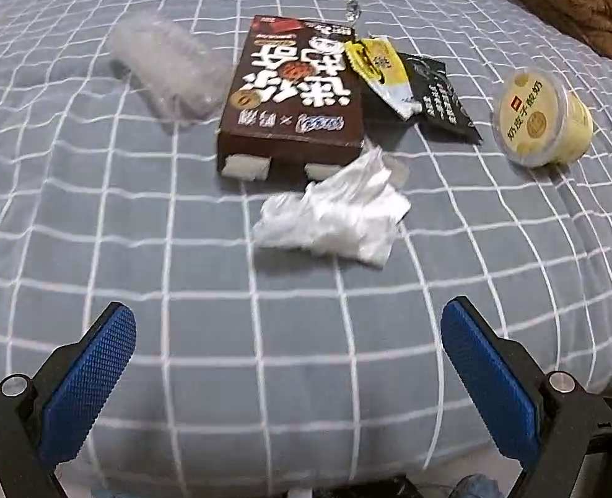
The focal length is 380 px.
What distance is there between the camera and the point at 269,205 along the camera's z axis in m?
0.20

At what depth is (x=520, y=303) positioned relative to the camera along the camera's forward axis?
0.717 feet

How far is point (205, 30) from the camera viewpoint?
0.35 m

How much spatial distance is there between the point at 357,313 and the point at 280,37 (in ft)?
0.71

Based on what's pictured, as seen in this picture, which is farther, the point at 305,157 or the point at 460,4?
the point at 460,4

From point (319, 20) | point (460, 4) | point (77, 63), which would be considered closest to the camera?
point (77, 63)

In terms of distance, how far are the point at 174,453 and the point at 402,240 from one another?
0.18 m

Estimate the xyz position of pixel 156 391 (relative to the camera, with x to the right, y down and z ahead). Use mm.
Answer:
(-76, 76, 179)

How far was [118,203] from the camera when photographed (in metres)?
0.23

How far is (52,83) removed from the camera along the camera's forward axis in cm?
28.3

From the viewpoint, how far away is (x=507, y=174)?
28.5cm

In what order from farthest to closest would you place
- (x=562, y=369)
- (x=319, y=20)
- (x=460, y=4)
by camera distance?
1. (x=460, y=4)
2. (x=319, y=20)
3. (x=562, y=369)

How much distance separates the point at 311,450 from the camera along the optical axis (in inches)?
7.33

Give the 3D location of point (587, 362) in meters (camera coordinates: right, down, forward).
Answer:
(0.212, 0.092, 0.222)

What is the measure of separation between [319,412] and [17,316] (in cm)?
17.8

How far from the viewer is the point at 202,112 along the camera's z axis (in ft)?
0.90

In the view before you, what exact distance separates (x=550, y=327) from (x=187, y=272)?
235 millimetres

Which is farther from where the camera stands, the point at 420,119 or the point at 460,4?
the point at 460,4

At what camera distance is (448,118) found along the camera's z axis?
297 millimetres

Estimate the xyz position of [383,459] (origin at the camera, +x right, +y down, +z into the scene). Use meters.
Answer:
(0.045, 0.123, 0.194)

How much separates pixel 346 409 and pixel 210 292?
0.317ft

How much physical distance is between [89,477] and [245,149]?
22.5 cm

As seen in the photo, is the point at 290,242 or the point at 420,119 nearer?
the point at 290,242
